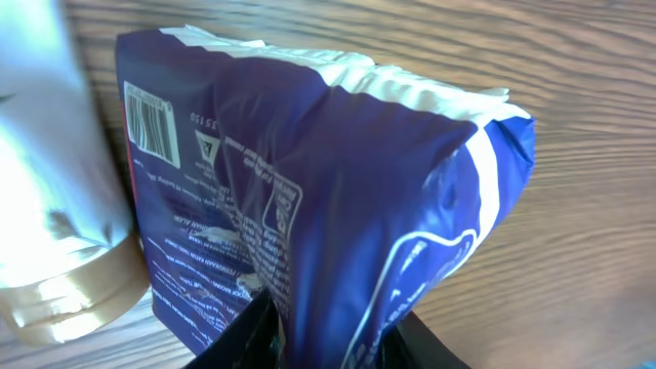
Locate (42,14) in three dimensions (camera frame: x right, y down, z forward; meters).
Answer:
(-0.092, -0.055, 0.108)

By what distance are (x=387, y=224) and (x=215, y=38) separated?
0.348 ft

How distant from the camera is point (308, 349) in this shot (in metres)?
0.068

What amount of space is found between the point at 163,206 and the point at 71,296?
0.041 m

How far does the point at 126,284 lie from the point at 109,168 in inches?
1.73

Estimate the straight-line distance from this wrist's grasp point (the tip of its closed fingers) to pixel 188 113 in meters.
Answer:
0.068

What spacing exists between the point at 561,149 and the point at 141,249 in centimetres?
28.2

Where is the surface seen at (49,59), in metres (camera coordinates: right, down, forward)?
(-0.090, -0.040, 0.107)

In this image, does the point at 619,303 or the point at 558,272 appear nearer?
the point at 558,272

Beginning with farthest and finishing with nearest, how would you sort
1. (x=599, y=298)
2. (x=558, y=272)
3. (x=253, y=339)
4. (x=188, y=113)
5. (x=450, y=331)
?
(x=599, y=298), (x=558, y=272), (x=450, y=331), (x=188, y=113), (x=253, y=339)

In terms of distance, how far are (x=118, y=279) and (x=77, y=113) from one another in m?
0.060

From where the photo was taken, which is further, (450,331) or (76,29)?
(450,331)

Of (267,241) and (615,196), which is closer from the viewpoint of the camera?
(267,241)

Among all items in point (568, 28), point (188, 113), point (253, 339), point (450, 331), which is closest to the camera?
point (253, 339)

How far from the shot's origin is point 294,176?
0.244 ft

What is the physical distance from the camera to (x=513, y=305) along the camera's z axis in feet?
1.001

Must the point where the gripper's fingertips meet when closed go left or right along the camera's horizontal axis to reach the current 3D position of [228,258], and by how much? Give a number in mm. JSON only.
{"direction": "left", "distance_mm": 30}

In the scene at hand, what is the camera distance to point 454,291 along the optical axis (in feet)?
0.870

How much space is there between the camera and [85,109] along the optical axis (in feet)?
0.386

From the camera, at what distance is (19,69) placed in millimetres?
99

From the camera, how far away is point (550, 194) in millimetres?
264

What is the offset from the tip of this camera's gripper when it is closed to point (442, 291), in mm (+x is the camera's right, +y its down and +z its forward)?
(92, 50, 165)

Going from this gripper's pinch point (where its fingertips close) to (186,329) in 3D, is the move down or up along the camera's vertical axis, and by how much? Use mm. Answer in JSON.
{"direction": "down", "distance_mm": 24}

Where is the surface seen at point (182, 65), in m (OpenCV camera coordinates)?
(-0.043, -0.036, 0.100)

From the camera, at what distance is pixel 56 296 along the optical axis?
107 millimetres

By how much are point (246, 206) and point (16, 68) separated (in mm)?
84

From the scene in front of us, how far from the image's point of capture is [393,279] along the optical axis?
0.215ft
